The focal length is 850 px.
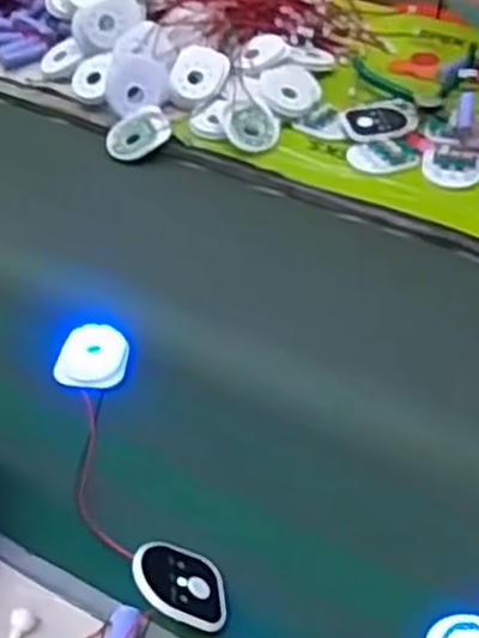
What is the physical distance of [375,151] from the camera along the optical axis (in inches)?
31.29

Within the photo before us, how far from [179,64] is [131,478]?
1.549ft

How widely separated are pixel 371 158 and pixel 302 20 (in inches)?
9.47

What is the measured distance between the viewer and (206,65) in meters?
0.87

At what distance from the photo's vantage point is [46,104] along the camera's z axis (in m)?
0.89

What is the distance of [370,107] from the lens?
85.1 cm

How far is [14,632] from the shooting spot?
430 millimetres

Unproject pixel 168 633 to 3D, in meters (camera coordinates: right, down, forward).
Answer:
(-0.037, 0.164, 0.422)

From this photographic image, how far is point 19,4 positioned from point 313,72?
1.113ft

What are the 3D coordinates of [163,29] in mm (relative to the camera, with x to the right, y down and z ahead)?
(-78, -278, 897)

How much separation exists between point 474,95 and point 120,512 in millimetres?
538

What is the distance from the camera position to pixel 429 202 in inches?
29.58

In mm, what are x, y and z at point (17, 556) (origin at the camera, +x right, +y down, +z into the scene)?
(-130, 138, 476)

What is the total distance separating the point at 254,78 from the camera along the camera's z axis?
857 mm

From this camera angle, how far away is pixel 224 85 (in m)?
0.86

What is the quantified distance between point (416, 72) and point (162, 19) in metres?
0.26

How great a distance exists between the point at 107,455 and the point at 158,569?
128 mm

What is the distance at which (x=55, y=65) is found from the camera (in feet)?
3.01
